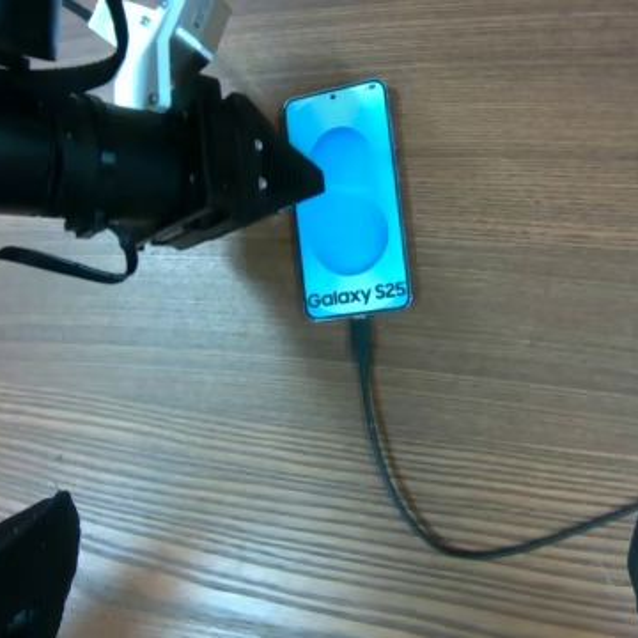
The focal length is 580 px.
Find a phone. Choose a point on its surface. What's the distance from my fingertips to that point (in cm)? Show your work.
Where the fingertips would meet: at (353, 528), depth ≈ 9.5 cm
Phone: at (337, 117), depth ≈ 36.7 cm
Ahead = object depth − fingertip depth = 36.7 − 9.5 = 27.2 cm
Right of the fingertips ≈ -1.0 cm
Down from the fingertips ≈ -16.2 cm
Distance = √(ahead² + right² + down²) = √(27.2² + (-1.0)² + (-16.2)²) = 31.7 cm
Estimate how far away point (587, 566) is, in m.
0.333
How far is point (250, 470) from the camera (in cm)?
38.3
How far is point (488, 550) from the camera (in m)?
0.346
